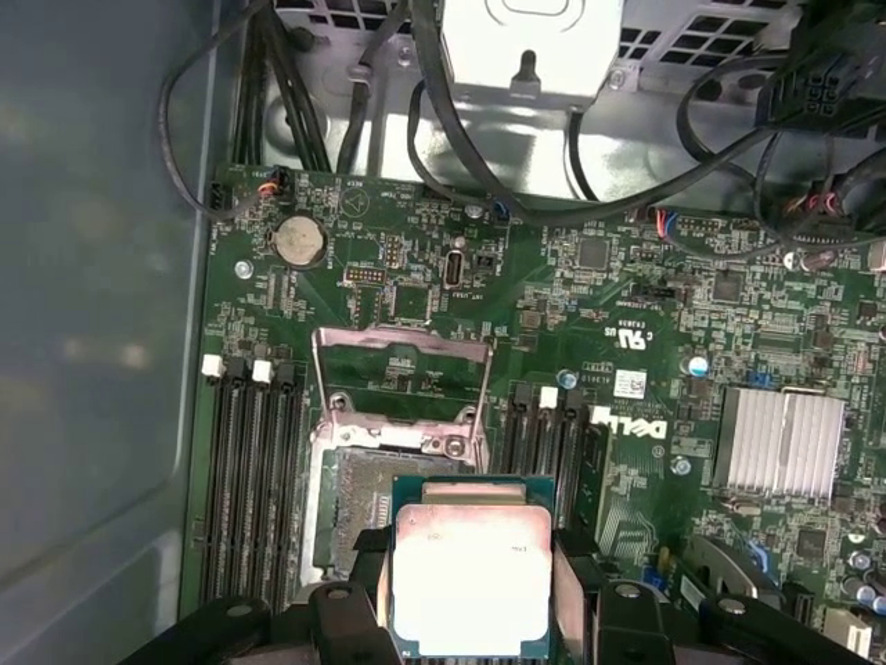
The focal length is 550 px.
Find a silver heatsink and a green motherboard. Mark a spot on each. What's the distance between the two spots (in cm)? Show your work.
Silver heatsink: pixel (780, 437), depth ≈ 22.5 cm
Green motherboard: pixel (595, 312), depth ≈ 23.4 cm
Difference in the image plane ≈ 9.1 cm
Depth difference = 23.4 - 22.5 = 0.9 cm
Total distance = √(difference in the image plane² + depth difference²) = √(9.1² + 0.9²) = 9.1 cm
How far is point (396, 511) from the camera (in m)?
0.144
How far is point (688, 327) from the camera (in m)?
0.233
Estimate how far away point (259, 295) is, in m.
0.235
